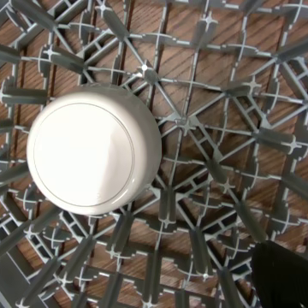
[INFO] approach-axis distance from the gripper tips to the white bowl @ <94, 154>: 12 cm
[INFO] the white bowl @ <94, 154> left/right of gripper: Left
